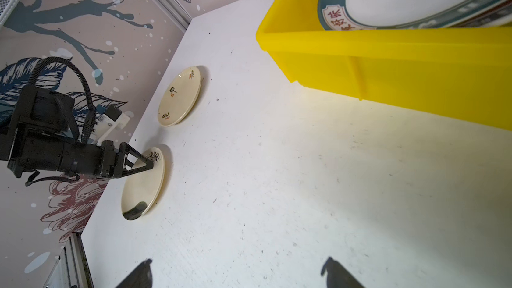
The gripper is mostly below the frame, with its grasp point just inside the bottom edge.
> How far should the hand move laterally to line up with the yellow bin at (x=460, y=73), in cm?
right 14 cm
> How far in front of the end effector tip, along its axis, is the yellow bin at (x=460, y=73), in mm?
79 mm
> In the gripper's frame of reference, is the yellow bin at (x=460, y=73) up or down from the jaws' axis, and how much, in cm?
up 7 cm
